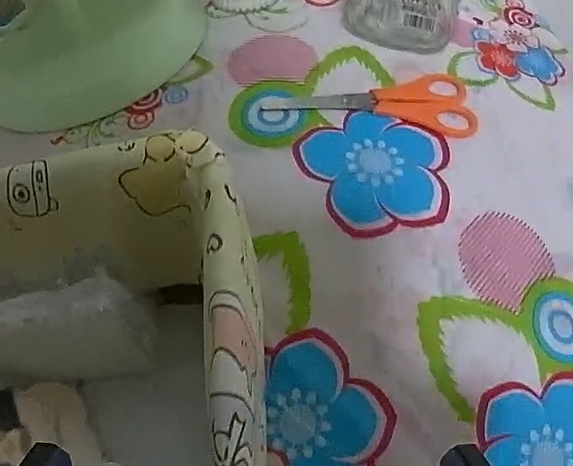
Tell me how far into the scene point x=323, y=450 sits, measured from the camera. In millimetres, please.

Maybe 192 millimetres.

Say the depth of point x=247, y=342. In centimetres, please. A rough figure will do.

It's 12 centimetres away.

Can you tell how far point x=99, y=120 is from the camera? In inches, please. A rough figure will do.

The camera is 12 inches from point x=99, y=120.

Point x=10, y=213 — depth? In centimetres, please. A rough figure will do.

Maybe 16 centimetres.

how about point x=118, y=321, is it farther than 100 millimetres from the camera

yes

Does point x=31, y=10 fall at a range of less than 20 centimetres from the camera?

no

